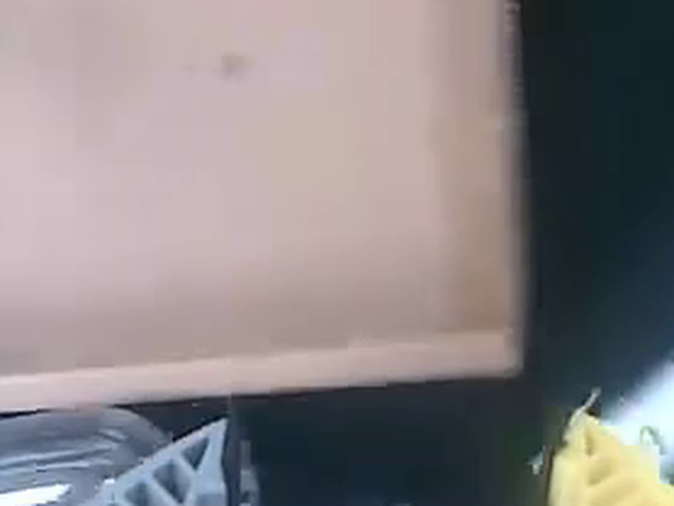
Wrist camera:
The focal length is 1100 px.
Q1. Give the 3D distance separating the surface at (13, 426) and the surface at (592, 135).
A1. Approximately 14.9 centimeters.

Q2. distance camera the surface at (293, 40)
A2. Depth: 26.6 centimeters.

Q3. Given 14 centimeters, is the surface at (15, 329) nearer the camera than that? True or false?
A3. false

